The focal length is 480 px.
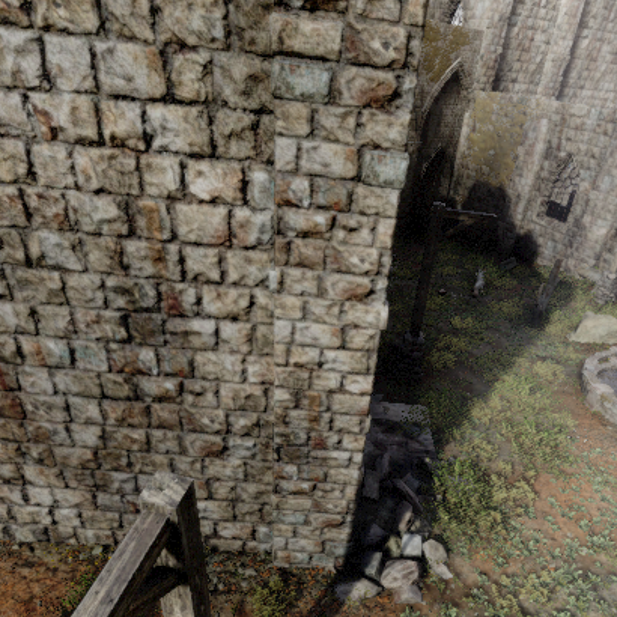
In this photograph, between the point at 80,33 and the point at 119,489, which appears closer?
the point at 80,33

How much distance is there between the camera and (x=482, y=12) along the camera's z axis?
25377 mm

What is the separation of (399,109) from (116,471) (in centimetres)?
654

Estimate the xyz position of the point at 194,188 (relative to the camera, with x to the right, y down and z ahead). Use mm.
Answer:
(-1212, -1249, 5622)

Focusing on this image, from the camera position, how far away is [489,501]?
9106 mm

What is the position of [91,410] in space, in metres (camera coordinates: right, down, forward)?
(-3.11, 1.51, 7.10)

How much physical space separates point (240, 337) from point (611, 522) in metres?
8.19

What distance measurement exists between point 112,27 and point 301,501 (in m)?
6.16

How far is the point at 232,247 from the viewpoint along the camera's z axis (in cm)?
586

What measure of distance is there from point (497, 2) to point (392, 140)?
25125 millimetres

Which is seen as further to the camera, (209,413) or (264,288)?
(209,413)

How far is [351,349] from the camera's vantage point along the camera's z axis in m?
5.97

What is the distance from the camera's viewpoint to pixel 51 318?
6.49 meters

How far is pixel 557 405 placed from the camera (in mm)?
12229

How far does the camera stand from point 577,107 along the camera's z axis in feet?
70.1

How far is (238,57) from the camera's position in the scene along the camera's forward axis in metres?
5.03

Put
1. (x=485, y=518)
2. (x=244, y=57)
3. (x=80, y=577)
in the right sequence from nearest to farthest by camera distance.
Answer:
(x=244, y=57) → (x=80, y=577) → (x=485, y=518)

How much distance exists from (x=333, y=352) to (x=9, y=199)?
3.98 meters

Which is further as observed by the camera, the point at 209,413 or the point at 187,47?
the point at 209,413

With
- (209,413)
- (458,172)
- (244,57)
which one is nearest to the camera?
(244,57)

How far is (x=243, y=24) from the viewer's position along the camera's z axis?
491 centimetres

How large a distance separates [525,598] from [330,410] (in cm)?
490

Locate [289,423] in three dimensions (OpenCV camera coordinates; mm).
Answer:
(-254, 1616, 6538)
